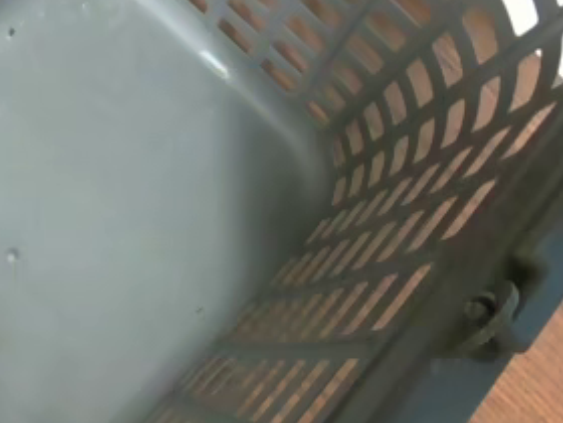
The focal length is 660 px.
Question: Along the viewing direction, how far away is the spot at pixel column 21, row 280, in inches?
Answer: 13.9 inches

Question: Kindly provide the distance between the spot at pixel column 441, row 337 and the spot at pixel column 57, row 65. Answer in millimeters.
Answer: 326 millimeters

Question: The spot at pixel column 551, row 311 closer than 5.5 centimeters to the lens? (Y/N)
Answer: N

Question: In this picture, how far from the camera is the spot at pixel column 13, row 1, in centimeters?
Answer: 38.9 centimeters

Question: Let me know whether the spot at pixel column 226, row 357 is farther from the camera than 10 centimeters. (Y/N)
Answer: Y

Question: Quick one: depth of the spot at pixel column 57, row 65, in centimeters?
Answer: 39.2 centimeters

